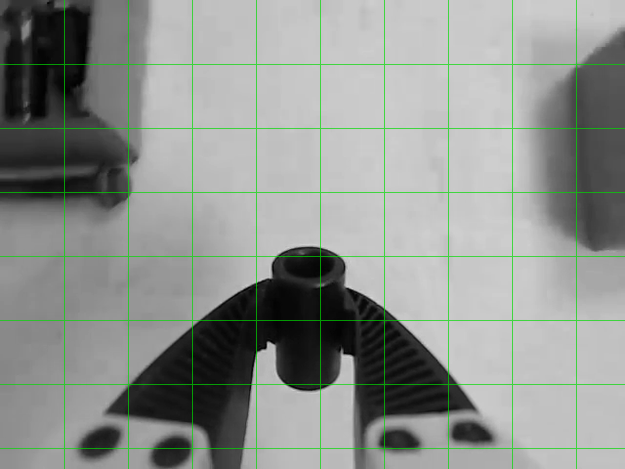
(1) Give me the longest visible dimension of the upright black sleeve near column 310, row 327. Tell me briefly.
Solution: Roughly 0.043 m.
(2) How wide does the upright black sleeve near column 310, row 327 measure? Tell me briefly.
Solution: roughly 0.026 m
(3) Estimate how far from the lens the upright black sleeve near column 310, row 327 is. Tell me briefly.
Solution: Looks like 0.123 m.
